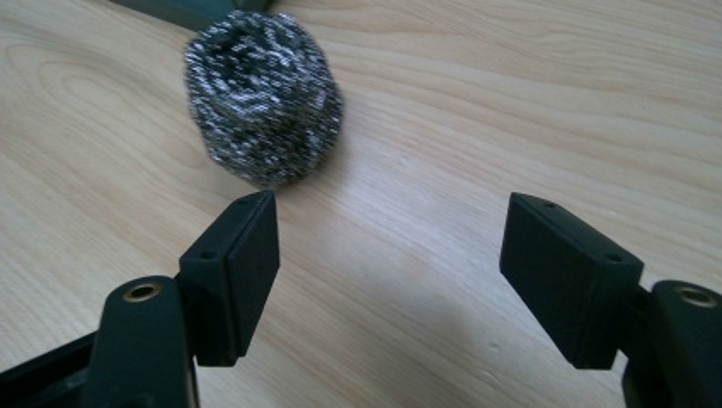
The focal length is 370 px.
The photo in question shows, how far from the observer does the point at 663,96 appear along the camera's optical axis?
172 millimetres

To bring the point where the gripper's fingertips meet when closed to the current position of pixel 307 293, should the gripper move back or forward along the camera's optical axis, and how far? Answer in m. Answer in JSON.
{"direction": "forward", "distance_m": 0.020}

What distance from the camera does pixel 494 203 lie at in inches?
5.81

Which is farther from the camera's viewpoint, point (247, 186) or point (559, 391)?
point (247, 186)

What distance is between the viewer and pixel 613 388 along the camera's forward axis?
11.4 cm

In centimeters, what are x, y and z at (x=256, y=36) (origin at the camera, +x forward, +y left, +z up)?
(12.9, 3.6, 5.8)

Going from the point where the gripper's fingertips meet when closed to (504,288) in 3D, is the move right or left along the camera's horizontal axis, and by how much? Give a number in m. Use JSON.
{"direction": "right", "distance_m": 0.042}

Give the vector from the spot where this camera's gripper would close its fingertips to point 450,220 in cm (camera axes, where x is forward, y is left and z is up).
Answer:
(3.2, -2.6, 0.0)

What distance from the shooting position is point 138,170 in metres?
0.162

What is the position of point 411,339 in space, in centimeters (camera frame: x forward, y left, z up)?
(12.4, -1.7, -4.5)

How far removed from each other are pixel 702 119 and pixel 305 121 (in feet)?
0.578

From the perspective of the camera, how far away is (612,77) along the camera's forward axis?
0.179 metres

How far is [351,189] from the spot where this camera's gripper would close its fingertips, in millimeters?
44

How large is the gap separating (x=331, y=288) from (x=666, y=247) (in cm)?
12.5

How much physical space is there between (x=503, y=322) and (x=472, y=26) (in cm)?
15.5

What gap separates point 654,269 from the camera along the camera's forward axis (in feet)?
0.433

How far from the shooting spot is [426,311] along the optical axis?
0.128 metres

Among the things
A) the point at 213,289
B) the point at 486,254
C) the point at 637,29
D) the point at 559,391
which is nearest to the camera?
the point at 213,289

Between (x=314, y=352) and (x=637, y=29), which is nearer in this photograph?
(x=314, y=352)

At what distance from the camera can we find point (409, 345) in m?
0.123

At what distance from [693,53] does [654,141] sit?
6.8 cm

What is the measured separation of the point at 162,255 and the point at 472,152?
133 millimetres

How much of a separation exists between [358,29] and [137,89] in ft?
0.389

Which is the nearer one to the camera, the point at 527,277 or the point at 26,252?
the point at 527,277

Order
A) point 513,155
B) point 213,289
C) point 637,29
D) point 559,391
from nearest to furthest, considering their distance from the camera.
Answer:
point 213,289
point 559,391
point 513,155
point 637,29

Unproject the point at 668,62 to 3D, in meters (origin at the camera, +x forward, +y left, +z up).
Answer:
(0.183, -0.153, 0.071)

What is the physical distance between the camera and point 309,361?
12.2 cm
